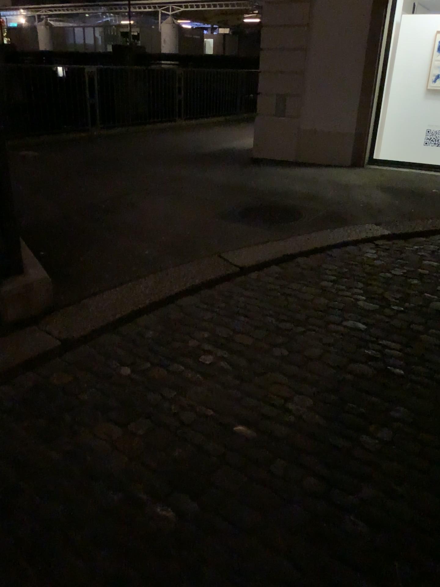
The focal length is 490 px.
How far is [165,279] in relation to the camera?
3.29m

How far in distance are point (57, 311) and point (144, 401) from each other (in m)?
0.97

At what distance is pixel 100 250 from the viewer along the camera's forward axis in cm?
363

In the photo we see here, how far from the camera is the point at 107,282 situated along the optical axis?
318cm

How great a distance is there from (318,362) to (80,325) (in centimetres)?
131

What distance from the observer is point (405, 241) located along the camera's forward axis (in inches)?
159

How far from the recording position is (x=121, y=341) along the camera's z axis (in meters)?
2.62

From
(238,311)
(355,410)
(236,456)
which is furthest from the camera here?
(238,311)

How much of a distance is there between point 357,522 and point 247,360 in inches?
40.2

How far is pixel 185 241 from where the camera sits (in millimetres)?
3914

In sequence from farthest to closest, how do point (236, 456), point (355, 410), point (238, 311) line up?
point (238, 311) > point (355, 410) > point (236, 456)

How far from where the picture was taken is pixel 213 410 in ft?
6.84

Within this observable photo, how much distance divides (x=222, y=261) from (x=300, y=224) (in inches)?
43.7

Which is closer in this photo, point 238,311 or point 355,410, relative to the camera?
point 355,410

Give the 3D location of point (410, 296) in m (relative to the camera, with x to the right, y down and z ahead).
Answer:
(1.21, 0.06, 3.08)

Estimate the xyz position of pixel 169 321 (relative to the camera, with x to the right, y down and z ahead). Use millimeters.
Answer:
(-289, 198, 2836)

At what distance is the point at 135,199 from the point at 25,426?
10.4 feet

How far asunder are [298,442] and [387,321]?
46.4 inches

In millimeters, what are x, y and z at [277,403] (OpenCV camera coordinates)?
(253, 506, 2113)

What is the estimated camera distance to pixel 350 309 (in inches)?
115

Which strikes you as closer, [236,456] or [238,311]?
[236,456]

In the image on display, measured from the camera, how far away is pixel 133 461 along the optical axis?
180cm
